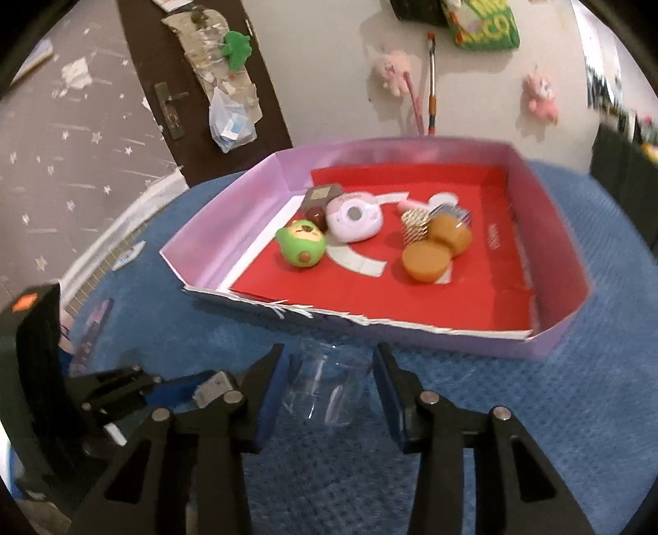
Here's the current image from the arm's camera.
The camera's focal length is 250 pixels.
How much is the width of the green toy seen at (x=302, y=244), in inches? The physical width of the green toy seen at (x=302, y=244) comes out to 1.5 in.
I want the one farther from the camera, the blue cloth seen at (x=300, y=465) or the green toy seen at (x=302, y=244). In terms of distance to the camera, between the blue cloth seen at (x=300, y=465) and the green toy seen at (x=302, y=244) the larger belongs to the green toy.
